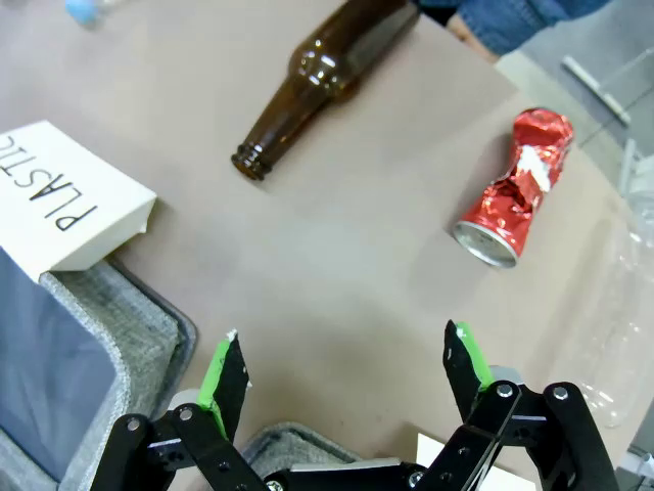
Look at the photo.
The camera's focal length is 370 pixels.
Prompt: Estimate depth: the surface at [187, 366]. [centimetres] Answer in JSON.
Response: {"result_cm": 23.5}

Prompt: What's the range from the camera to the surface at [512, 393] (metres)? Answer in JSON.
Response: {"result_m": 0.093}

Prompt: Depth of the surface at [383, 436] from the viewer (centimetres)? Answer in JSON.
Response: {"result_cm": 24.7}

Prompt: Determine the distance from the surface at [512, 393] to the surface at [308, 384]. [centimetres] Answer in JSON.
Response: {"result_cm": 17.2}

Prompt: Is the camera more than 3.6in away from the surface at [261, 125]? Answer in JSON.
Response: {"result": true}

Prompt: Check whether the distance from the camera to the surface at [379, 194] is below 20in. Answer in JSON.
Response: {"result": true}

